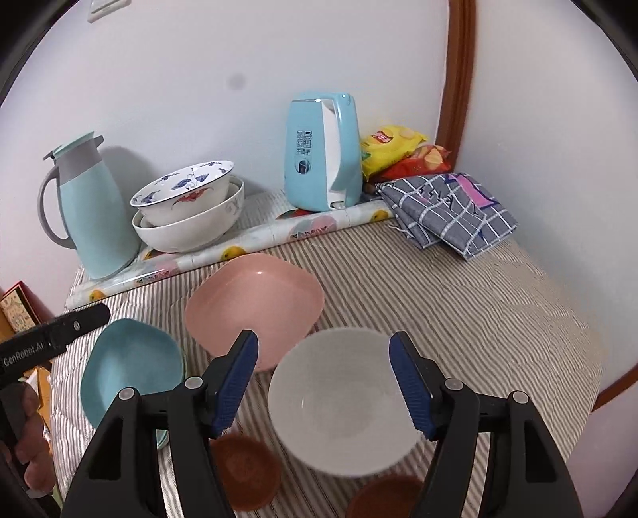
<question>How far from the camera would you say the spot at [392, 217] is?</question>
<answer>0.429 m</answer>
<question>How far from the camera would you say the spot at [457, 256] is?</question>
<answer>0.366 m</answer>
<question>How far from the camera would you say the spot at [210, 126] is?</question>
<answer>0.358 m</answer>
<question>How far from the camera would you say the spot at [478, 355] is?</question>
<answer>0.242 m</answer>
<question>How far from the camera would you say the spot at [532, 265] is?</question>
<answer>0.364 m</answer>
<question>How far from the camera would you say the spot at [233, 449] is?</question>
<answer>0.156 m</answer>
